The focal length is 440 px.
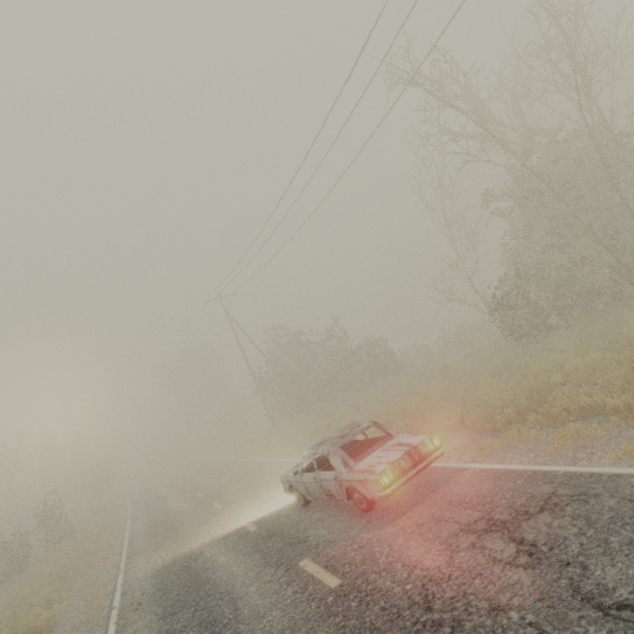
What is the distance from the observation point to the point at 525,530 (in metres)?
5.31

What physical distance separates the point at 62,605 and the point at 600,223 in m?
22.4

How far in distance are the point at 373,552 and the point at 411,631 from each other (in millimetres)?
2118

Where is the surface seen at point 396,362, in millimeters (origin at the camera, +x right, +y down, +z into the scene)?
(5373, 3338, 30120)

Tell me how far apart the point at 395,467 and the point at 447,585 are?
2.78 meters

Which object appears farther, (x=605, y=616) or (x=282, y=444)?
(x=282, y=444)

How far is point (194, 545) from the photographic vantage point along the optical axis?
37.7 ft

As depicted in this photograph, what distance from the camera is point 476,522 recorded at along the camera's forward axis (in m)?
6.02

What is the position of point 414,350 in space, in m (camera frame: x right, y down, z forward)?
(6.68, 2.54, 30.73)

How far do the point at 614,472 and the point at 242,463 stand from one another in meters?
20.9

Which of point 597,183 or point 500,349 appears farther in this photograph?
point 500,349

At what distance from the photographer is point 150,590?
9.64m

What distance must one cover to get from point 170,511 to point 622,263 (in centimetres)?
2023

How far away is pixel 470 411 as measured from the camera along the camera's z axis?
11884mm

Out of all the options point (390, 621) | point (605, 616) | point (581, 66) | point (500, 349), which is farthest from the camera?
point (500, 349)

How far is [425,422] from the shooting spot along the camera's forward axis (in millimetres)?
13069

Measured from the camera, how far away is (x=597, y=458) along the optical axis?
6777mm

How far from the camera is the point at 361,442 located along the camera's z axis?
10211mm

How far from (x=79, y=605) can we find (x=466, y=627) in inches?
504

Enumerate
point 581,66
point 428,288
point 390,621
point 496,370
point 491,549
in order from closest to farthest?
point 390,621
point 491,549
point 496,370
point 581,66
point 428,288

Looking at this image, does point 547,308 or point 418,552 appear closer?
point 418,552
